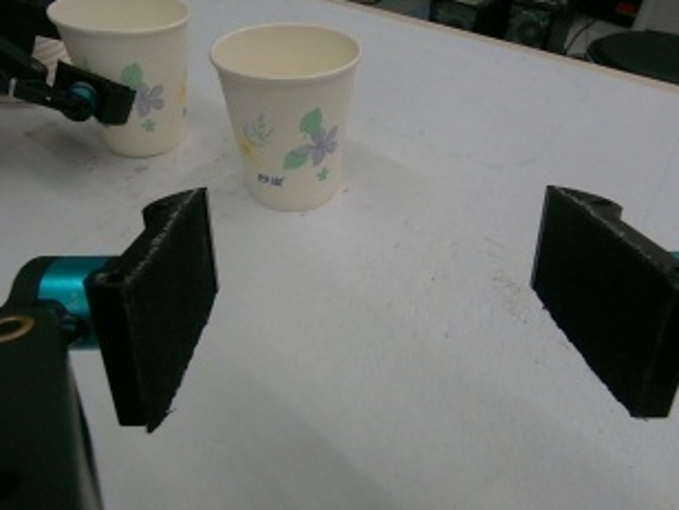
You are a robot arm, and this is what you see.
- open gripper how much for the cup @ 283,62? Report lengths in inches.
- ~2.3 inches.
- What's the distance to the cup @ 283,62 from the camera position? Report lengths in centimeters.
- ~26.1 centimeters.
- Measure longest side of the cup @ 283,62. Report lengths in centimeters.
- ~9.7 centimeters.
